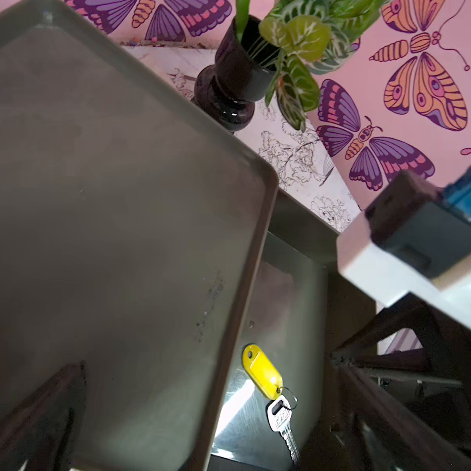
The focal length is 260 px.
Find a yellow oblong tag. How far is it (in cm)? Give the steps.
Pixel: (265, 376)
Opposite edges: (245, 348), (279, 394)
Size in the image = sqrt((279 - 245)^2 + (394 - 348)^2) = 57 px
Real size: about 4.9 cm
Distance = focal length * real size / size in the image = 260 * 4.9 / 57 = 22.4 cm
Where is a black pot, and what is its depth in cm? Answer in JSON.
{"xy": [231, 84], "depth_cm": 36.1}
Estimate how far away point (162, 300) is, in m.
0.145
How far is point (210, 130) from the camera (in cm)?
19.9
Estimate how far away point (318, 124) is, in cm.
73.4
